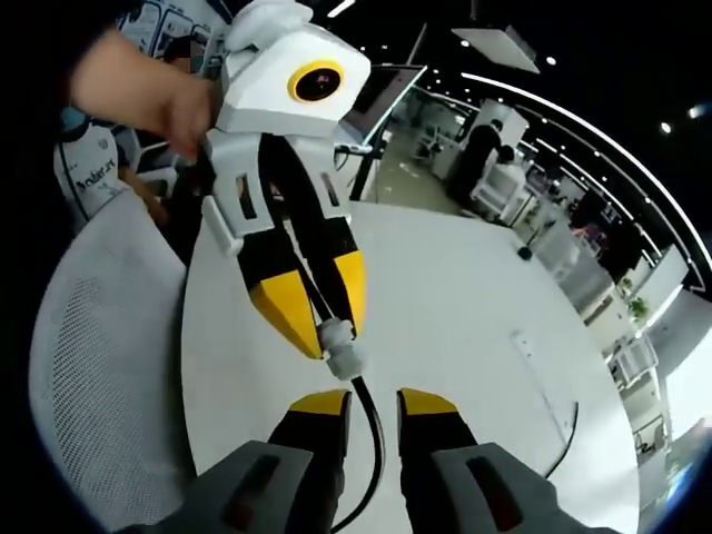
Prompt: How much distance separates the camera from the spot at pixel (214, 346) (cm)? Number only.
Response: 23.3

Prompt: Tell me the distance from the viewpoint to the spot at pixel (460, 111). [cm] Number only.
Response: 391.1

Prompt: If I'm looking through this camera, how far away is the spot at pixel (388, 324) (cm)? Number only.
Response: 35.0

